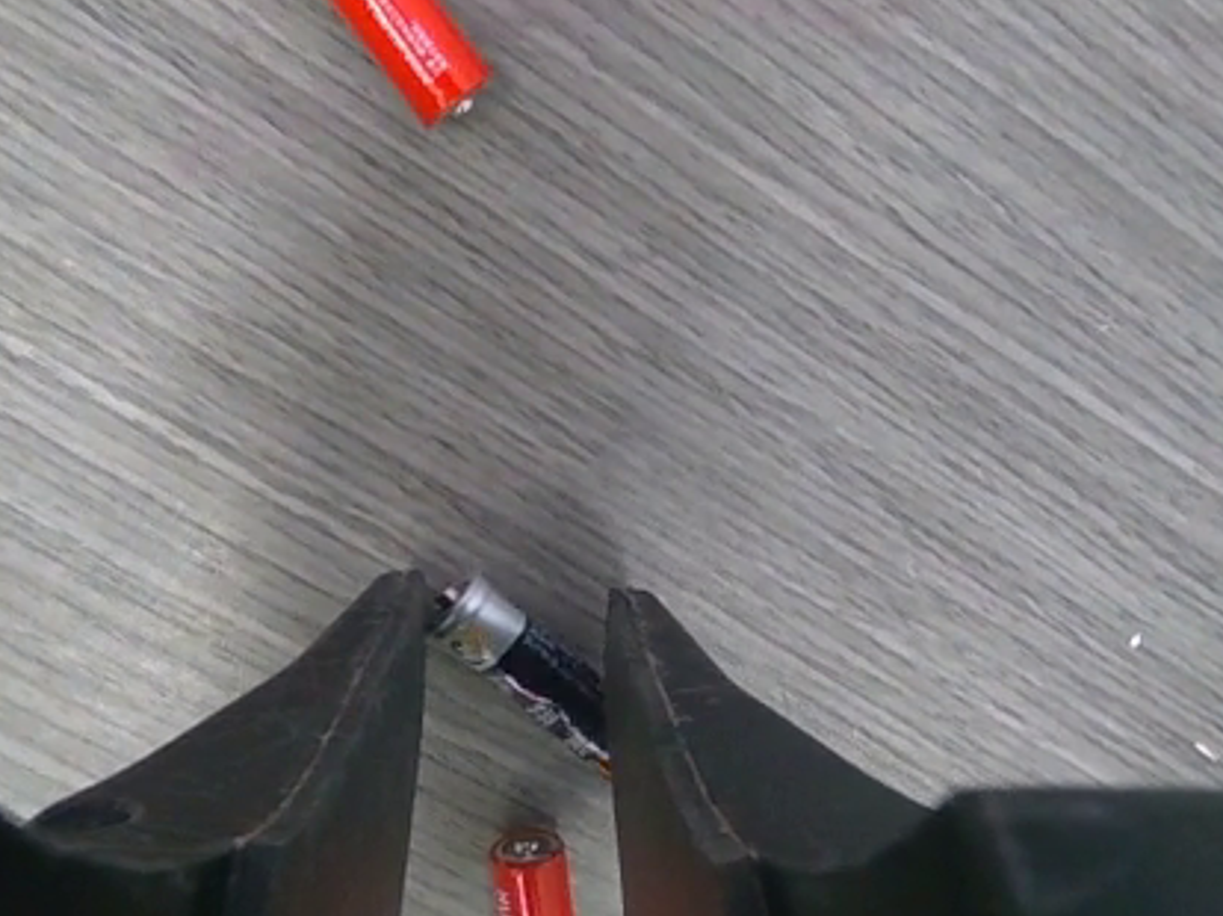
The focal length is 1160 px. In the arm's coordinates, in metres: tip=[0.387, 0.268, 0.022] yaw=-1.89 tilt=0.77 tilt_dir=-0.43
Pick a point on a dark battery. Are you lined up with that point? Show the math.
Dark battery: pixel (480, 627)
Going straight down, the gripper lands at: (511, 605)
Gap right in the image ≈ -0.003 m
Gap up in the image ≈ -0.002 m
Image right, in the arm's axes = (cos(yaw), sin(yaw)) = (cos(-1.89), sin(-1.89)) = (-0.314, -0.949)
Image up, in the arm's axes = (-sin(yaw), cos(yaw)) = (0.949, -0.314)
Move = gap right × image right + gap up × image up = -0.003 × (-0.314, -0.949) + (-0.002) × (0.949, -0.314) = (-0.001, 0.003) m
Goal = tip + move = (0.387, 0.268) + (-0.001, 0.003) = (0.386, 0.271) m
Length of the move = √((-0.001)² + 0.003²) = 0.003 m
Lined up (within 0.02 m)? 0.003 < 0.02, so yes
